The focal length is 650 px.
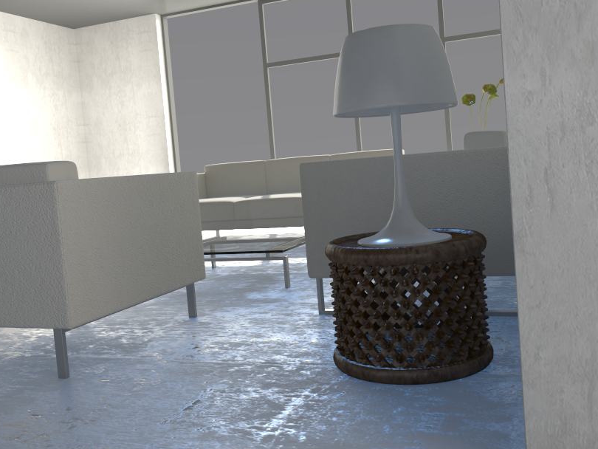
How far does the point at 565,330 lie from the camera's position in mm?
1132

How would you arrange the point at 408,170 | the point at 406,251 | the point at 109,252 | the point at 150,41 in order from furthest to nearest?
1. the point at 150,41
2. the point at 408,170
3. the point at 109,252
4. the point at 406,251

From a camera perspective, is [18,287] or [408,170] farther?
[408,170]

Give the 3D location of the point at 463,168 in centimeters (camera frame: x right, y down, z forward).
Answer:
(56, -19, 224)

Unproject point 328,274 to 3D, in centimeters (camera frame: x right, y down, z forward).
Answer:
(11, 19, 247)

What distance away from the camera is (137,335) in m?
2.45

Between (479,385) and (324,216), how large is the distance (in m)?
0.97

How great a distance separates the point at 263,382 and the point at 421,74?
3.03 feet

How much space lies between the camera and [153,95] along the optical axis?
7.74 m

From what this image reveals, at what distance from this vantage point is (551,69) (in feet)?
3.59

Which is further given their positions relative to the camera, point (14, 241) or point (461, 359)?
point (14, 241)

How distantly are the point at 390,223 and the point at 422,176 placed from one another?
0.51m

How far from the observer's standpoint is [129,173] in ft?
26.2

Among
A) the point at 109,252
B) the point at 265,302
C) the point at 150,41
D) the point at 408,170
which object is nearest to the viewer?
the point at 109,252

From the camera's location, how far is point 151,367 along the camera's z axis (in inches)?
79.8

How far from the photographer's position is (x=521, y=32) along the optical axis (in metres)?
1.10

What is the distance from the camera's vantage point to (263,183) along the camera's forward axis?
17.7 ft

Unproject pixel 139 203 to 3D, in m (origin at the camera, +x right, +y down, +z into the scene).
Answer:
(-0.55, -0.07, 2.26)

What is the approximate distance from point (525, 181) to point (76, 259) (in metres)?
1.36

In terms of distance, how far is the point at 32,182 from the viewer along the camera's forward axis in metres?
2.01

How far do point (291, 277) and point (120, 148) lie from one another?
5.15 metres

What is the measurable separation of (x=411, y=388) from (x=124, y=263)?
1.04m
